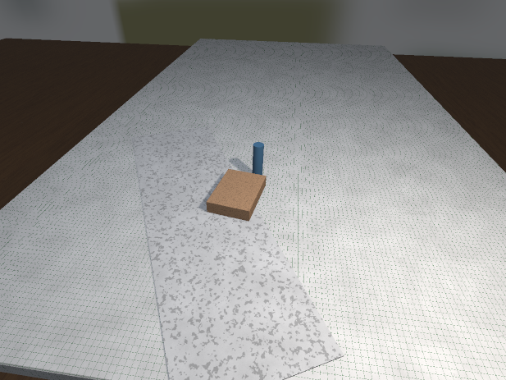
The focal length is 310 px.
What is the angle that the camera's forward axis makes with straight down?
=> Around 53°.
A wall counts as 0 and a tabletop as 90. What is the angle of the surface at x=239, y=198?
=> Around 90°.
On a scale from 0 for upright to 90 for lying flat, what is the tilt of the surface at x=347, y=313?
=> Around 90°.
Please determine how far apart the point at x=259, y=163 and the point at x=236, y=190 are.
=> Around 3 inches.
